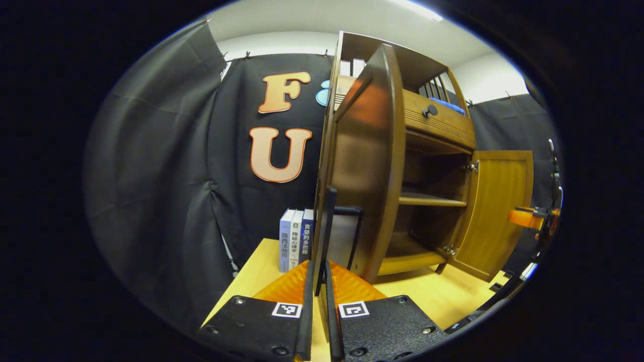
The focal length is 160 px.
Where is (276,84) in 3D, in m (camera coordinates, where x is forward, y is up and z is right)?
(0.687, 0.602, -0.239)

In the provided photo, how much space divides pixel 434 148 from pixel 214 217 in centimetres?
107.2

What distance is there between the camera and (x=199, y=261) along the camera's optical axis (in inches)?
21.09

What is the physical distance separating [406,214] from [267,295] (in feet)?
2.76

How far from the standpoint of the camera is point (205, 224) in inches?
24.76

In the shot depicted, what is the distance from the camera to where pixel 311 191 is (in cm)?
78.8

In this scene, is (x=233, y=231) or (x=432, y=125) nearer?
(x=432, y=125)

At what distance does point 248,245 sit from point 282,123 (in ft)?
2.70

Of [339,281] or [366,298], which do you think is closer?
[366,298]

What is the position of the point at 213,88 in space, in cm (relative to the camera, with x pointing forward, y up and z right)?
(58.8, 59.5, -59.3)

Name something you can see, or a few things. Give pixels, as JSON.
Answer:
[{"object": "black handle", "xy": [327, 226]}]

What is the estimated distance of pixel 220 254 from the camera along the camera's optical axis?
0.68m

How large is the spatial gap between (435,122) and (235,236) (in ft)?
3.67

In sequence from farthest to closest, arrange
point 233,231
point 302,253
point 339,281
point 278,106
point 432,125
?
1. point 233,231
2. point 278,106
3. point 302,253
4. point 432,125
5. point 339,281

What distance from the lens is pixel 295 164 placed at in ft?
2.48

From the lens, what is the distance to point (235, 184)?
79.1 centimetres

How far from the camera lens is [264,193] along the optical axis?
2.601 ft

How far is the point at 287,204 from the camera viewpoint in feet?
2.63
